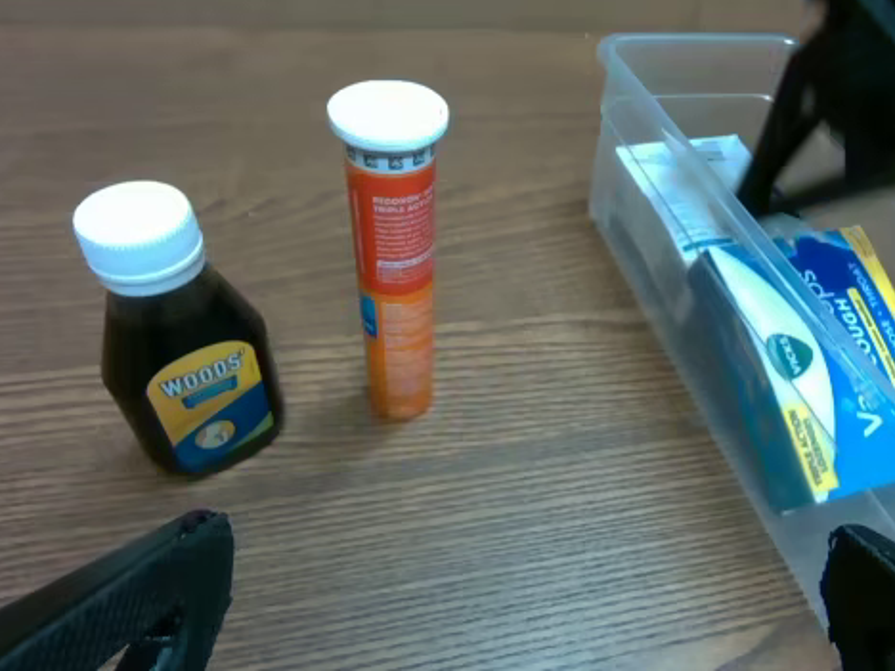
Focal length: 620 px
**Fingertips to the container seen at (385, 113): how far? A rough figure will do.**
5 in, roughly.

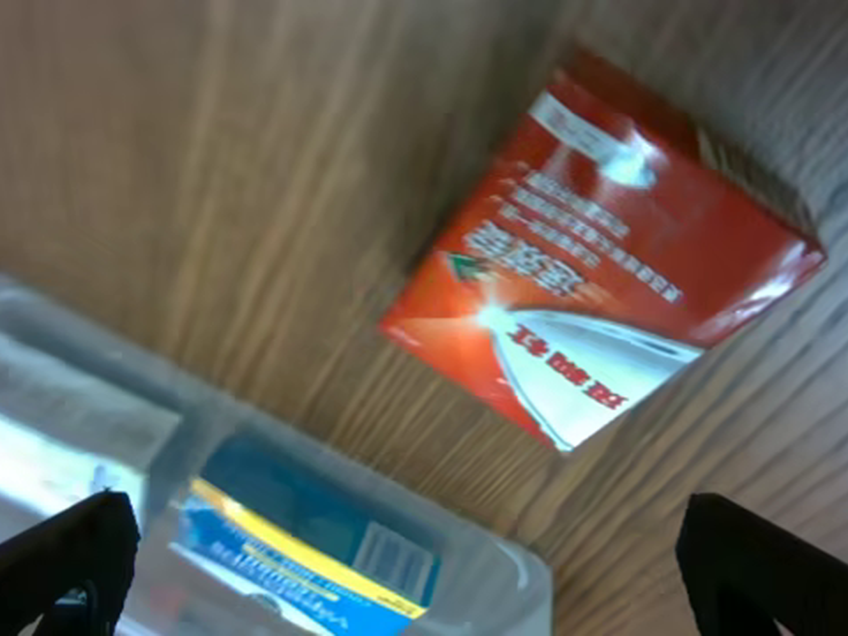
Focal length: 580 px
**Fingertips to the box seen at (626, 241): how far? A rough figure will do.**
3 in, roughly.

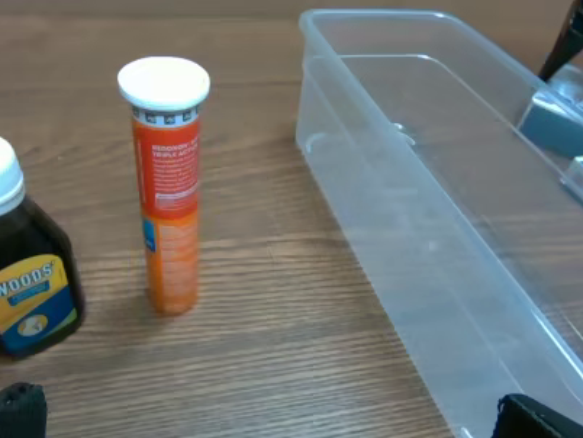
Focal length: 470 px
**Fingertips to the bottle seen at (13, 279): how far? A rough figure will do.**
6 in, roughly.

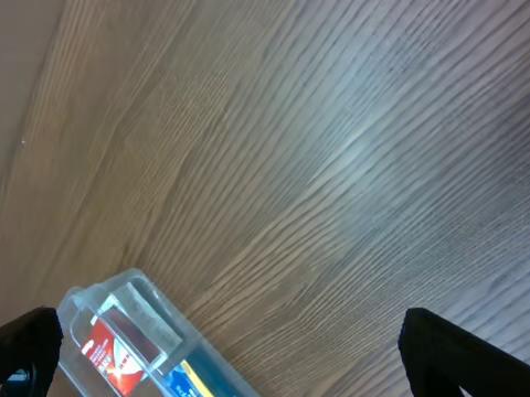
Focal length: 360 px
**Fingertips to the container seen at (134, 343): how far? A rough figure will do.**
15 in, roughly.

